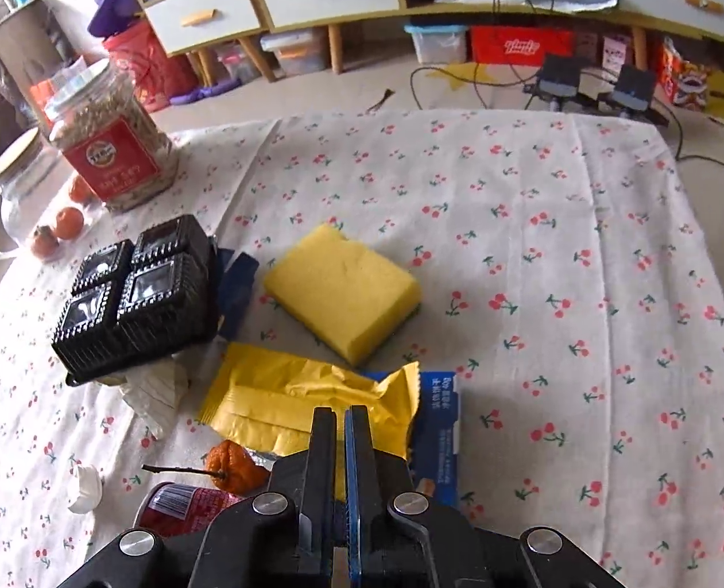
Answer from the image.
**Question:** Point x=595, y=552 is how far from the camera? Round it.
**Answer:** About 15 centimeters

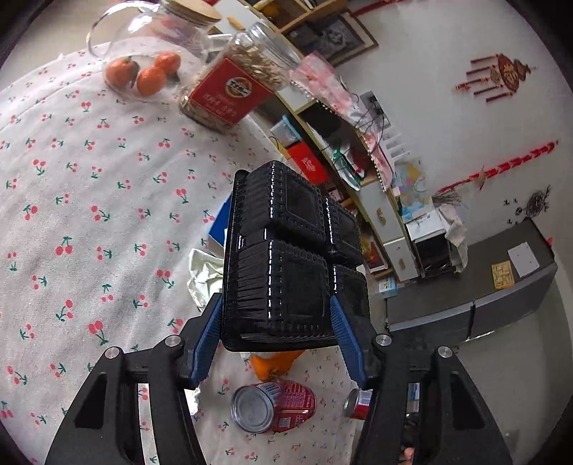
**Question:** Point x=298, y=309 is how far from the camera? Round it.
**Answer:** About 9 centimeters

